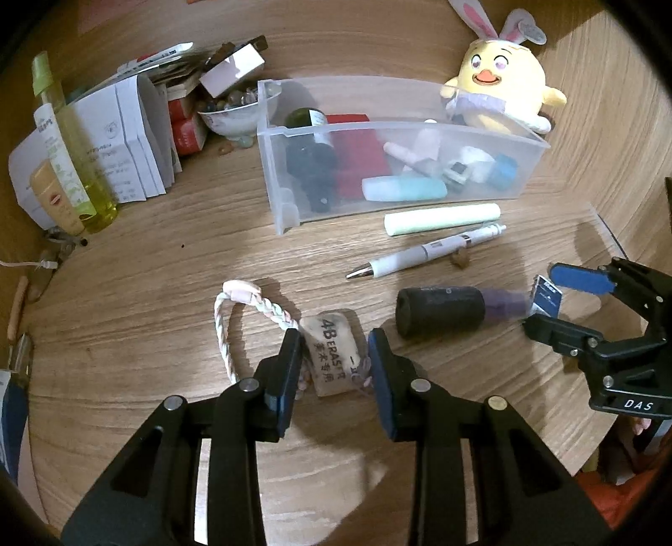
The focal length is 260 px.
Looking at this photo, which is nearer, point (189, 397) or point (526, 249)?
point (189, 397)

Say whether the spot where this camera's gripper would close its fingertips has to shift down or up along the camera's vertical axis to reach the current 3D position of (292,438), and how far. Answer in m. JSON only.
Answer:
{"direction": "down", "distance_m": 0.044}

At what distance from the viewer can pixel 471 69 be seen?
25.8 centimetres

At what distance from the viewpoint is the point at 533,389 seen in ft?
0.356

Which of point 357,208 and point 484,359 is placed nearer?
point 484,359

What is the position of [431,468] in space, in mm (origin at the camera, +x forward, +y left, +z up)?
(43, -22, -45)

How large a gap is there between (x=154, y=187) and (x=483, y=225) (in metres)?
0.309

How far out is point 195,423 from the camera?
0.200 ft

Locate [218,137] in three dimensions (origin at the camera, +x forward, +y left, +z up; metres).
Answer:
(0.282, 0.154, 0.176)

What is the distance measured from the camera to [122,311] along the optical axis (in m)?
0.137

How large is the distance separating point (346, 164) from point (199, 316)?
129mm

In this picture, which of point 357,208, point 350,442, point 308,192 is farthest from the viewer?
point 357,208

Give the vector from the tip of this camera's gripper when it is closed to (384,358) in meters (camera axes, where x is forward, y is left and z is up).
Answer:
(-0.039, -0.019, 0.002)

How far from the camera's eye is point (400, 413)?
6.7 cm

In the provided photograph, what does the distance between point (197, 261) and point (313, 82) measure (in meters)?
0.214

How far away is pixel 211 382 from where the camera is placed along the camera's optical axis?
0.380ft

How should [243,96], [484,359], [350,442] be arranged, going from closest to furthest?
[350,442]
[484,359]
[243,96]

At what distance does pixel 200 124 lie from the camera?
23.9cm

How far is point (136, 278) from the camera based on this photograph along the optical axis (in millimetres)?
154

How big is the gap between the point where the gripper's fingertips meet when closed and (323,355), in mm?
17

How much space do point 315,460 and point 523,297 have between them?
14.8 centimetres

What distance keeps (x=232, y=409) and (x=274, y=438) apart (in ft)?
0.049

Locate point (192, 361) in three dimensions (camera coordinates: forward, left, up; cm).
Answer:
(12.2, 8.0, -5.0)

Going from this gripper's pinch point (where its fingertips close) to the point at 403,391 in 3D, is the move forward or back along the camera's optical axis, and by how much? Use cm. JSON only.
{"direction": "back", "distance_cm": 5.6}

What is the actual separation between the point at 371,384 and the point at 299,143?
129 mm

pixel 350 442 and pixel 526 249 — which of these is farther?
pixel 526 249

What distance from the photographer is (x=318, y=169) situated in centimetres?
14.7
